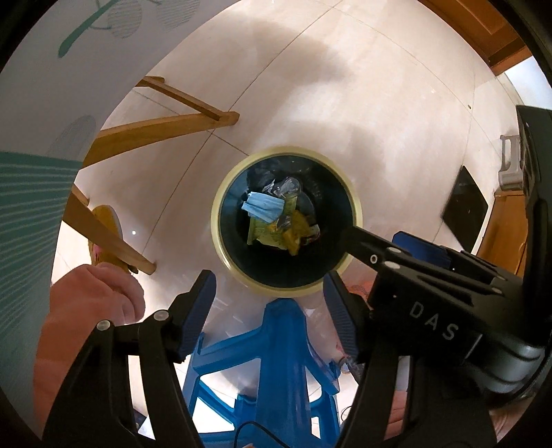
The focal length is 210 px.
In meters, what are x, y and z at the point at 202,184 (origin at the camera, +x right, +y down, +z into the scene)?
(-0.216, -0.112, 0.637)

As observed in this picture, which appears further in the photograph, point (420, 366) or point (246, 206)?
point (246, 206)

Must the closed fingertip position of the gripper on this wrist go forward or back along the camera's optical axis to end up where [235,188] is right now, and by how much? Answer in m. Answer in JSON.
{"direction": "forward", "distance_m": 0.302}

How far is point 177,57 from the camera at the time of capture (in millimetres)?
602

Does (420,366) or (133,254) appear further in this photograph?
(133,254)

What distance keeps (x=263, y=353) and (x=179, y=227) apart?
46.0cm

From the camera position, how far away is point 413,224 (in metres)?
0.573

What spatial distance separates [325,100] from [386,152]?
0.254 m

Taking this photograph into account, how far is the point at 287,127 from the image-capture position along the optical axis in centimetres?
59.6

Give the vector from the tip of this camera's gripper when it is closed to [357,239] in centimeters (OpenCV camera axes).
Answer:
(6.0, -2.1, 0.7)

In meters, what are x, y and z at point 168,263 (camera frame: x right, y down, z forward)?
(-0.350, 0.146, 0.652)

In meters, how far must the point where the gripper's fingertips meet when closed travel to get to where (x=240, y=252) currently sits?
0.318

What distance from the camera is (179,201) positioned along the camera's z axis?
0.642 meters

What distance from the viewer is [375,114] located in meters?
0.566

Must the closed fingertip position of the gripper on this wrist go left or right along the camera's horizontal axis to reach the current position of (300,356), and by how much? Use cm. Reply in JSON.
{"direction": "right", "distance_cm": 7.1}

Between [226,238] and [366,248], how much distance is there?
0.314m

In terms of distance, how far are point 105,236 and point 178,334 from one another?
374mm

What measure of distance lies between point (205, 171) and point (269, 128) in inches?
9.46

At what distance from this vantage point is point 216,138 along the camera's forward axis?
62.9 cm

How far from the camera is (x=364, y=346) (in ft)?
0.218

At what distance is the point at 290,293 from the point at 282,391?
0.662 feet

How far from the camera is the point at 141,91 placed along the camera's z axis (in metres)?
0.618

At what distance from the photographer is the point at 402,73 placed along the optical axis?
540 millimetres

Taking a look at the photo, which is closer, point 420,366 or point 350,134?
point 420,366

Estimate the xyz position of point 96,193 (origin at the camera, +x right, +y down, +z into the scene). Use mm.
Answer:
(-717, -110, 648)
